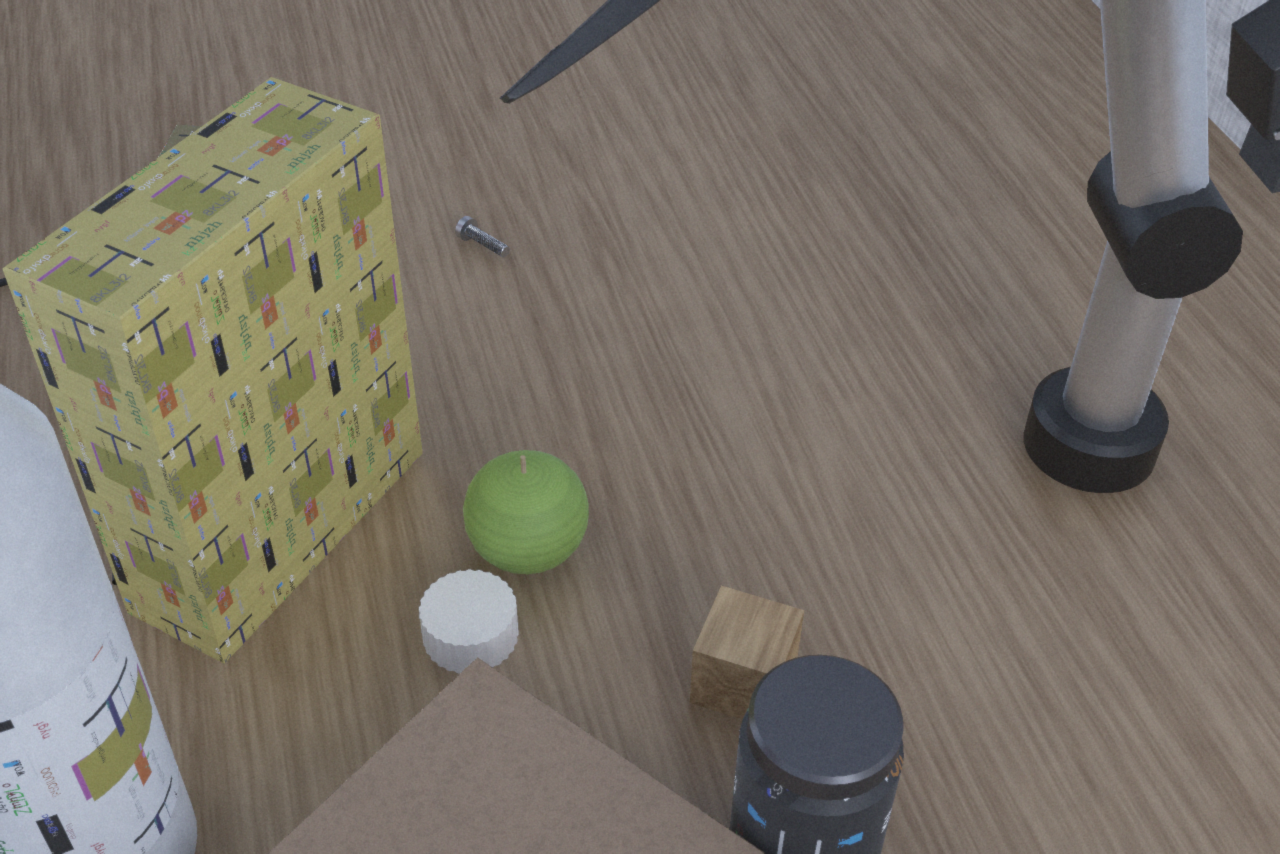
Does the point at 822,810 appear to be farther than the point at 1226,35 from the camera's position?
No

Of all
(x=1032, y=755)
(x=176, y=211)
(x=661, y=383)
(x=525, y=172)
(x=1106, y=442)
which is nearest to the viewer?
(x=176, y=211)

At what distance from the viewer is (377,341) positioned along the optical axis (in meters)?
0.728

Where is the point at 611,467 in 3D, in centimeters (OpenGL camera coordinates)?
(-1.5, -2.2, -80.7)

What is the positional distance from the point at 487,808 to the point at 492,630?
112mm

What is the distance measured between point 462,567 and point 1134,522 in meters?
0.350

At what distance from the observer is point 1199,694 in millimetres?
706

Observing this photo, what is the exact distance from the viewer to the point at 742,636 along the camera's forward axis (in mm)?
677

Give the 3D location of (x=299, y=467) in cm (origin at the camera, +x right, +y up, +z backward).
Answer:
(-16.1, -1.9, -70.7)

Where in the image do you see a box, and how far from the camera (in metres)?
(230, 358), 0.629 metres

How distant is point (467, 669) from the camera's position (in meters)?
0.654

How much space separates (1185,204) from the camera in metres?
0.671

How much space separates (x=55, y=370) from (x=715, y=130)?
0.550 metres

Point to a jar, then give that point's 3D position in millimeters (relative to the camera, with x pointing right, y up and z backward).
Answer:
[818,759], at (67, -125, -563)

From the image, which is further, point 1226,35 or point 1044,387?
point 1226,35

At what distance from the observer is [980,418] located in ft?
2.749

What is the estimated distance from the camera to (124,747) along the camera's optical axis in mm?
557

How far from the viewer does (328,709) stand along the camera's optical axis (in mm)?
694

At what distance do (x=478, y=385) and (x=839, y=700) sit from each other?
344mm
